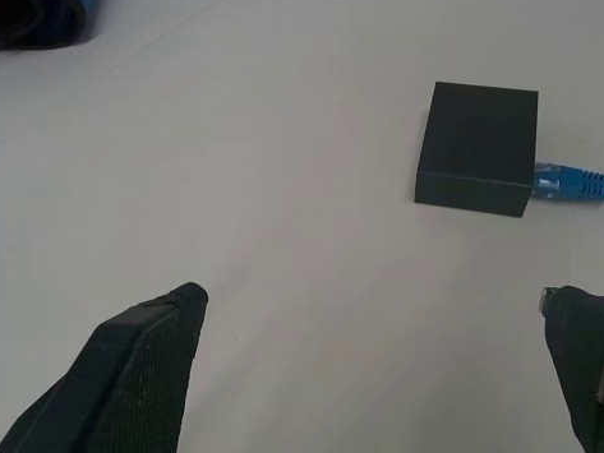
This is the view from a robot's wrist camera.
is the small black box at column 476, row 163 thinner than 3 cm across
No.
